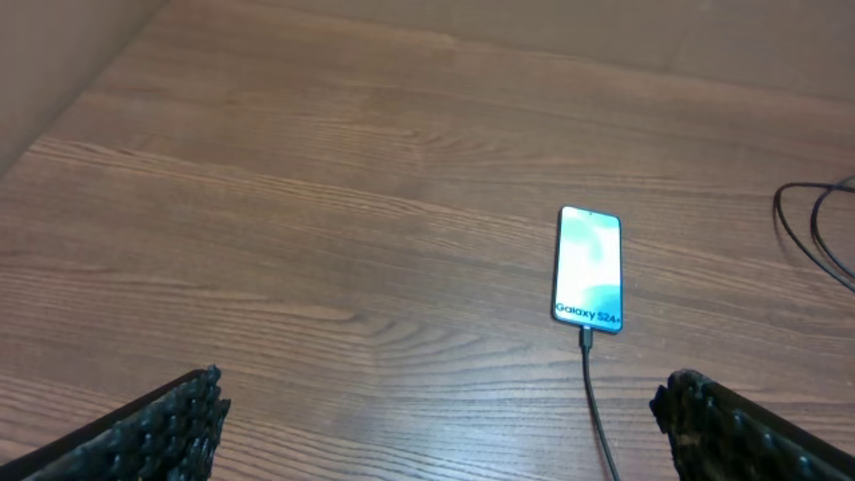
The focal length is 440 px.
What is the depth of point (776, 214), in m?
0.58
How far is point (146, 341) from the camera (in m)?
0.42
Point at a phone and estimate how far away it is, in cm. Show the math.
Position in the image: (589, 286)
Edges: (556, 269), (620, 269)
Size in pixels = 620 - 556 = 64 px
Actual size ~ 7.6 cm
Distance from the camera = focal length * actual size / size in pixels = 440 * 7.6 / 64 = 52.2 cm
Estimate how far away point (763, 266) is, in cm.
53.0
